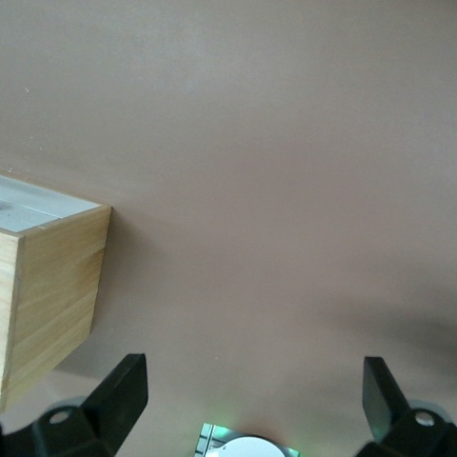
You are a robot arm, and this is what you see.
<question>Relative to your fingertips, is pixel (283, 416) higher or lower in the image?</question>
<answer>lower</answer>
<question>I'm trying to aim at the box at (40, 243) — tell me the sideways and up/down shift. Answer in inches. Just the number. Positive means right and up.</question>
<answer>(-11.4, 0.4)</answer>
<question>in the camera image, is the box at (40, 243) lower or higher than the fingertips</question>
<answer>higher</answer>
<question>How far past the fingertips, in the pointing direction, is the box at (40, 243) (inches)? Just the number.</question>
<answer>11.7</answer>
